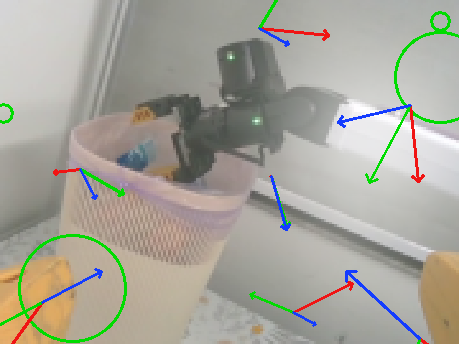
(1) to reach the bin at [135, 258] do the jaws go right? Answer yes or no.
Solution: no
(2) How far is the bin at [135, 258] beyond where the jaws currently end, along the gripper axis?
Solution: 12.0 inches along the approach axis.
